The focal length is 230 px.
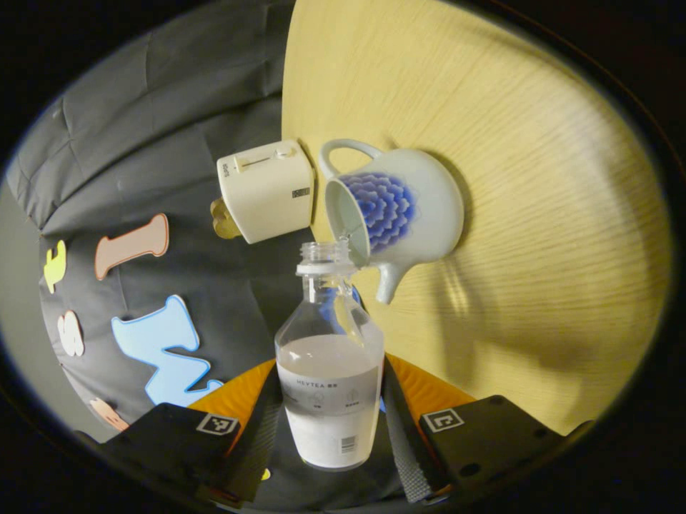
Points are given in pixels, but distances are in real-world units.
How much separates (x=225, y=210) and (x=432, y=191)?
398mm

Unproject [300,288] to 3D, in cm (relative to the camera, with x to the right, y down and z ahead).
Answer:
(-10.1, 8.5, 53.4)

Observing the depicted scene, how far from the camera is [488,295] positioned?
0.133 metres

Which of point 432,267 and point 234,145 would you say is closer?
point 432,267

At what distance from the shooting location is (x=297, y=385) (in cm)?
9.7

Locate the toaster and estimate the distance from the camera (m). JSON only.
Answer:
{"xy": [266, 190], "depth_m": 0.345}

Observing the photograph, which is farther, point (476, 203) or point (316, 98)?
point (316, 98)

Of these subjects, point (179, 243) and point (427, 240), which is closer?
point (427, 240)

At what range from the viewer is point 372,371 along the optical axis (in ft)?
0.335

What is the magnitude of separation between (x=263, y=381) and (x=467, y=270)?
155 millimetres

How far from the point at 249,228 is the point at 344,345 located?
1.313 feet

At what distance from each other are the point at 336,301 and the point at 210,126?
59.4 cm

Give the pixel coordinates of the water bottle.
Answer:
(331,371)

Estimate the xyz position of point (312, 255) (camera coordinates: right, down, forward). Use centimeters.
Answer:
(-1.6, -0.1, 11.8)

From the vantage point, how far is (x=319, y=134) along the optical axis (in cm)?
27.2

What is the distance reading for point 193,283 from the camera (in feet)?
1.554

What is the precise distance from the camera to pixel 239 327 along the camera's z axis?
0.468 metres

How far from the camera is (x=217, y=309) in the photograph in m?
0.469

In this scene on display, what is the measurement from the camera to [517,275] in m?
0.105

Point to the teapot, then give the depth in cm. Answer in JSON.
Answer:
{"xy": [395, 215], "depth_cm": 11.1}
